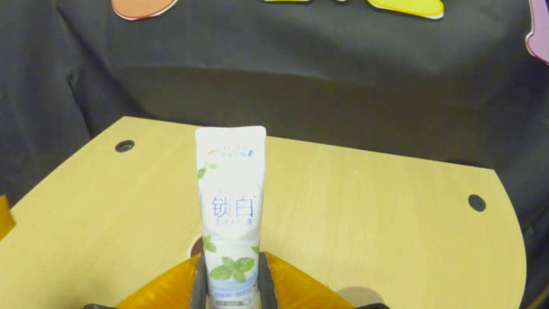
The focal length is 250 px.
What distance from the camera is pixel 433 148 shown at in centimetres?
46.2

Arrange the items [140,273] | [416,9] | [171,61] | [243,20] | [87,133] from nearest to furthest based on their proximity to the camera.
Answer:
[140,273], [416,9], [243,20], [171,61], [87,133]

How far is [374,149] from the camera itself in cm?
51.3

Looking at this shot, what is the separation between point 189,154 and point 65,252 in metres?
0.34

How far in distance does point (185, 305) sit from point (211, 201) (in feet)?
0.19

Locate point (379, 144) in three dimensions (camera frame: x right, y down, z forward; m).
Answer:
(0.232, -0.023, 0.501)

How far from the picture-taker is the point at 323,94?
0.47 m

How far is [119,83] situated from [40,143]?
44.2 centimetres

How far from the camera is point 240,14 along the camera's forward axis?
436 mm

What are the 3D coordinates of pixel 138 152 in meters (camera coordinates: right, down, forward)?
(-0.304, -0.005, 0.490)

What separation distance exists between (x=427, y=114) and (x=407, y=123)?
5.1 cm

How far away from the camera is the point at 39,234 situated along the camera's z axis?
0.27 meters

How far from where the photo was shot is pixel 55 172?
41.6 centimetres

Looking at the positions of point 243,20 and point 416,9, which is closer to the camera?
point 416,9

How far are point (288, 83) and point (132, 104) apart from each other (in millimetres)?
488

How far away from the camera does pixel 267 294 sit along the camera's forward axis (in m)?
0.10

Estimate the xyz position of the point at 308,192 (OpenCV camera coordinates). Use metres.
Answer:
(0.058, 0.073, 0.410)

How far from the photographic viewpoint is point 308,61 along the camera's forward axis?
0.45 meters

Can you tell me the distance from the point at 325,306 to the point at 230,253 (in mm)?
58

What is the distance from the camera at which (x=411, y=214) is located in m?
0.36

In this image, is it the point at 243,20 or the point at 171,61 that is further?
the point at 171,61

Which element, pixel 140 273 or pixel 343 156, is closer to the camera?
pixel 140 273

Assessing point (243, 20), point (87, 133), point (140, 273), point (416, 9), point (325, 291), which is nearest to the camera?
point (325, 291)
